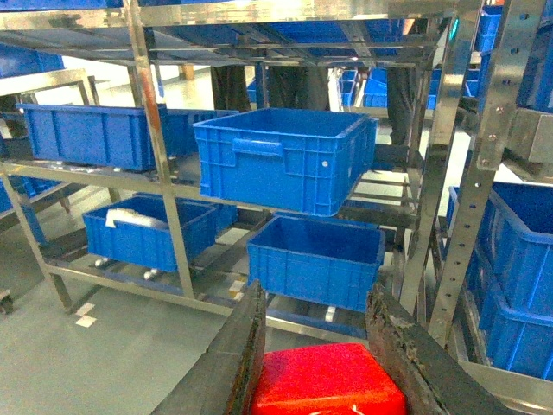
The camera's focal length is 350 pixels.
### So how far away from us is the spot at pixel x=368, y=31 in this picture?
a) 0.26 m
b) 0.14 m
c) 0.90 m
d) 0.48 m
c

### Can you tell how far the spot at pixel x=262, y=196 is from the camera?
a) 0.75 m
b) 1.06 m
a

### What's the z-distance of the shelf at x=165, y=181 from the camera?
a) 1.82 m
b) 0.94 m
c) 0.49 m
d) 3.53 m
b

